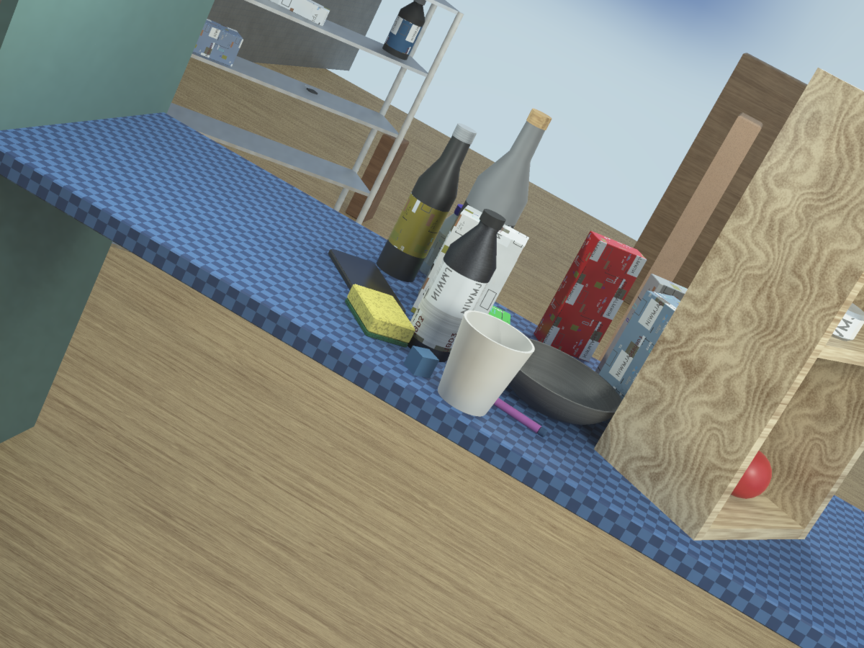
Let me know whether the bottle at <425, 210> is farther from the camera than 4 m. No
Let me know whether the cube at <421, 361> is farther from the camera than 2 m. No
Let me know whether the spot at <173, 286> is farther from the camera than 5.9 m. No
Let me know whether the phone at <361, 273> is farther from the camera than 4 m. No
Let me know whether the spot at <792, 404> is farther from the camera than 3.8 m. No
Let me know whether the spot at <387, 225> is farther from the camera than 6 m. No
